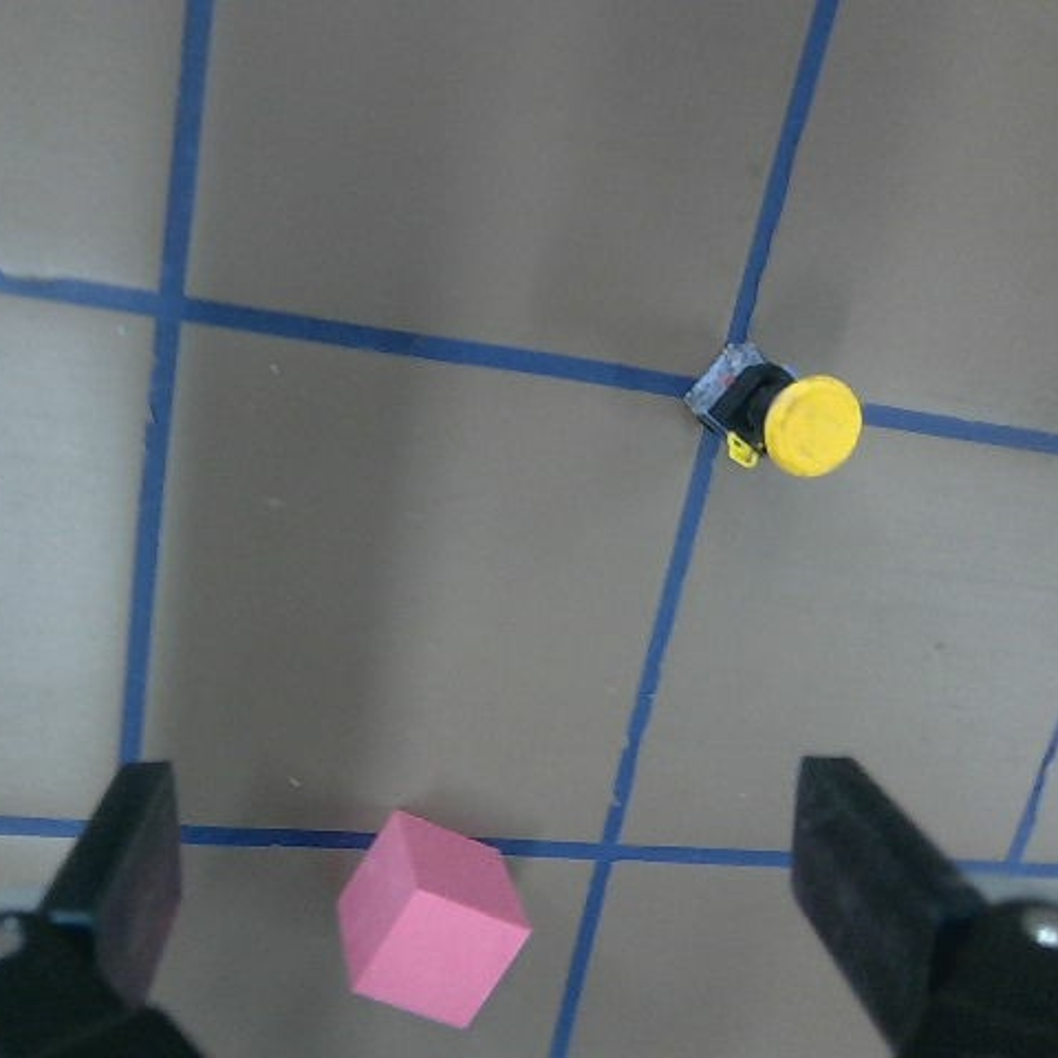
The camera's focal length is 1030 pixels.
camera depth of the yellow cap at pixel (816, 413) - 38.3 cm
the yellow cap at pixel (816, 413) aperture needed - 3.7 cm
